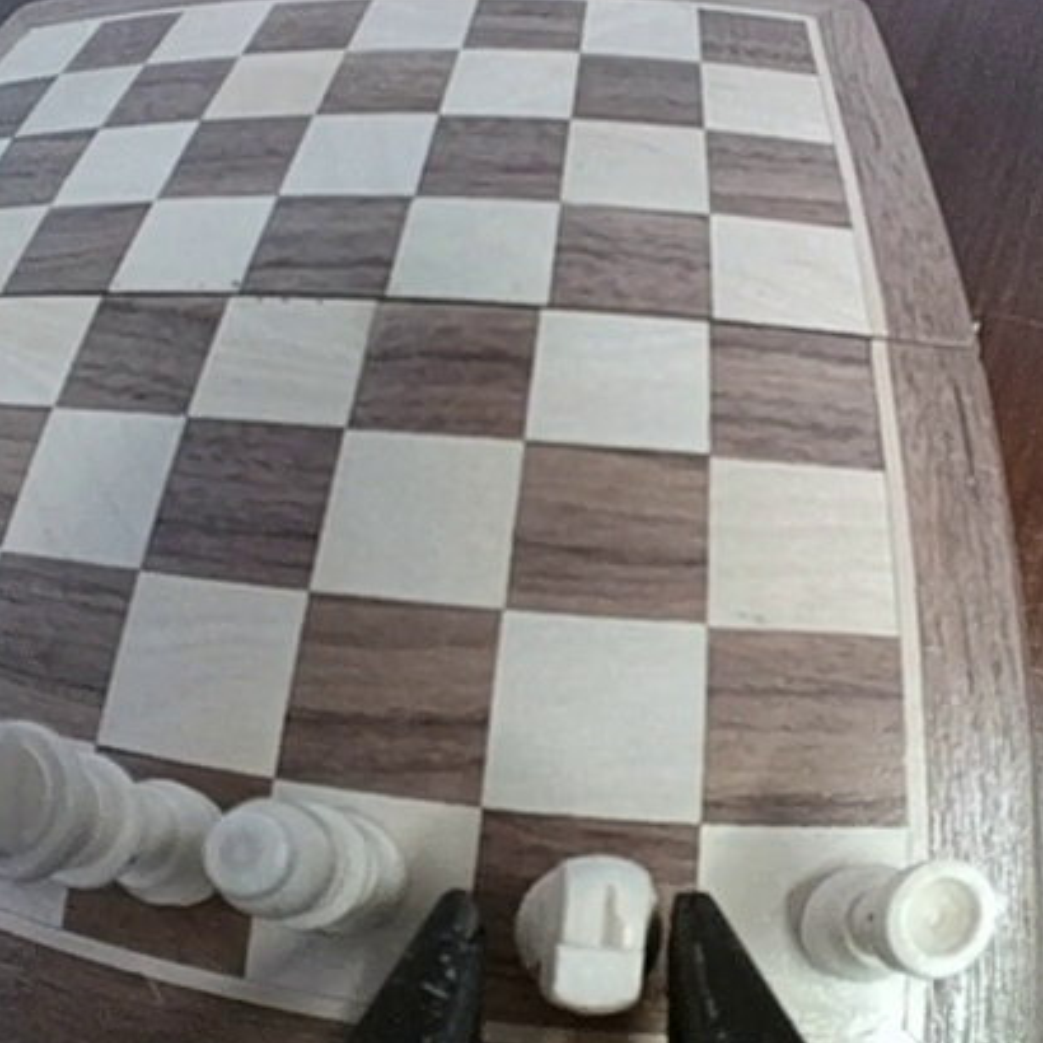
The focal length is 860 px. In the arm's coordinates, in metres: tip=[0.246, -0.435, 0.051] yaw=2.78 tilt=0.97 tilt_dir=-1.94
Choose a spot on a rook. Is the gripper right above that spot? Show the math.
Rook: at (891, 919)
Spot straight below the gripper: (580, 931)
Error right in the picture: about 0.033 m
Error up in the picture: about -0.002 m
Picture right, in the arm's axes = (cos(yaw), sin(yaw)) = (cos(2.78), sin(2.78)) = (-0.935, 0.354)
Picture up, in the arm's axes = (-sin(yaw), cos(yaw)) = (-0.354, -0.935)
Move = error right * picture right + error up * picture up = 0.033 * (-0.935, 0.354) + (-0.002) * (-0.354, -0.935) = (-0.030, 0.014) m
Target = tip + move = (0.246, -0.435) + (-0.030, 0.014) = (0.216, -0.421) m
Distance to move = sqrt((-0.030)^2 + 0.014^2) = 0.033 m
Lined up (within 0.02 m)? 0.033 >= 0.02, so no
